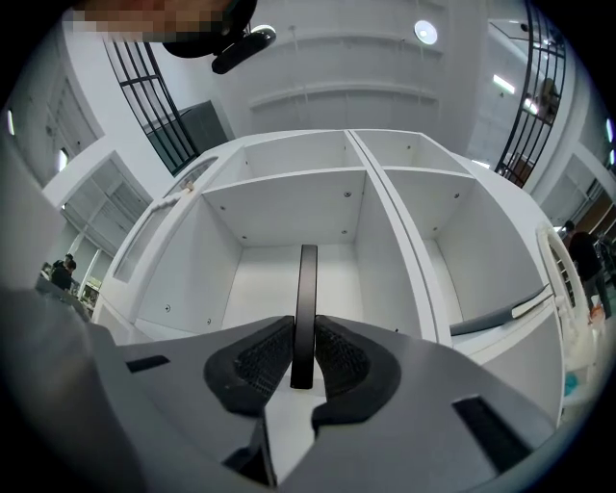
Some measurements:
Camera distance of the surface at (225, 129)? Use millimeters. 2484 millimeters
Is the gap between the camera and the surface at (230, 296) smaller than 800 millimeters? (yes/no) yes
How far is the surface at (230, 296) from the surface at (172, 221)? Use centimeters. 26.3 centimeters
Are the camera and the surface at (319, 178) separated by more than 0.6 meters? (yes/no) no
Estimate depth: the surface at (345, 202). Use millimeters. 325 millimeters
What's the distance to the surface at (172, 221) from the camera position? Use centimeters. 23.9 centimeters
